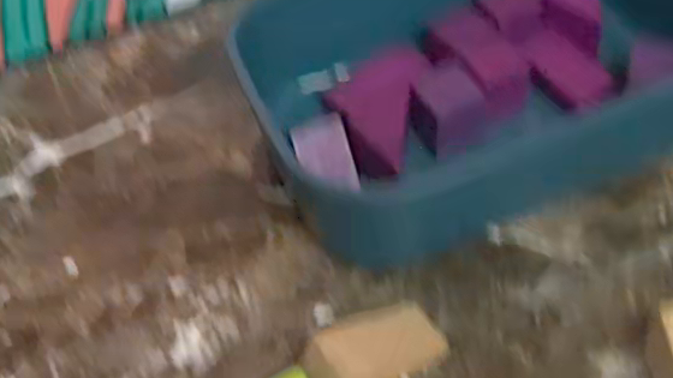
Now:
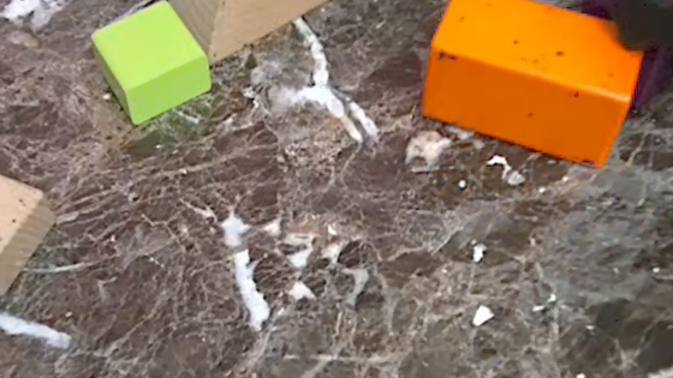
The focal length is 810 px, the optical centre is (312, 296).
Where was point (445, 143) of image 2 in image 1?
out of view
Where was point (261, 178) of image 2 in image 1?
out of view
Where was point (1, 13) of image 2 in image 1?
[168, 356]
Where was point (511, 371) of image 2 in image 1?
out of view
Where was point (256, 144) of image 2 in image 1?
out of view
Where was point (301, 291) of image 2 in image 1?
out of view
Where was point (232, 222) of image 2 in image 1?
out of view
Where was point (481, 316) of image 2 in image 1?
out of view
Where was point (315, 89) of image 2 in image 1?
out of view
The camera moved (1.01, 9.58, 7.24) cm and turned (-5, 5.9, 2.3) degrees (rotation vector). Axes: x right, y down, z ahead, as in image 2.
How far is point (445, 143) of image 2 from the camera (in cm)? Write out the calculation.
In image 1: out of view, so can't triangulate
Depth ~ 25.9 cm
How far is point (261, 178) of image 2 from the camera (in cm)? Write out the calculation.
In image 1: out of view, so can't triangulate
Depth ~ 25.6 cm
